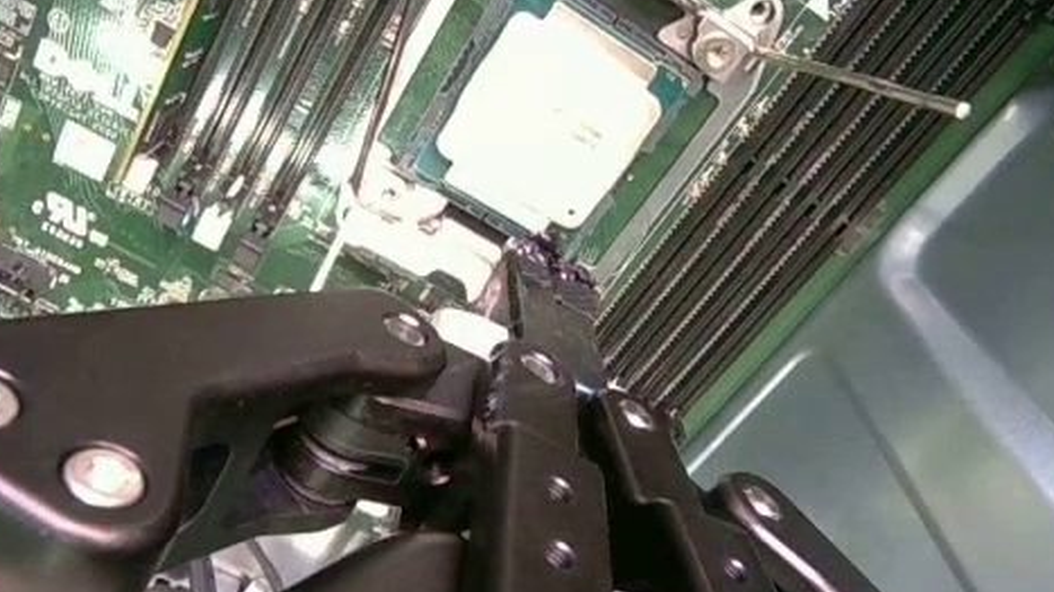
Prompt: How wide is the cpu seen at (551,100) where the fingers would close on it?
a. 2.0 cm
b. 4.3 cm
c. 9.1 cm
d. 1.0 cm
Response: b

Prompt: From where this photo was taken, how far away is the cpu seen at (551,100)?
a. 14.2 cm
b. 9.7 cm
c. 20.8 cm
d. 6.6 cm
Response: c

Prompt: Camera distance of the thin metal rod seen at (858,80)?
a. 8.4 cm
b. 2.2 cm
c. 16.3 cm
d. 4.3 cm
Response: c

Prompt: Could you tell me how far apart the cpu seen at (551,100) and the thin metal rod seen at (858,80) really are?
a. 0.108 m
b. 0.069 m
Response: b

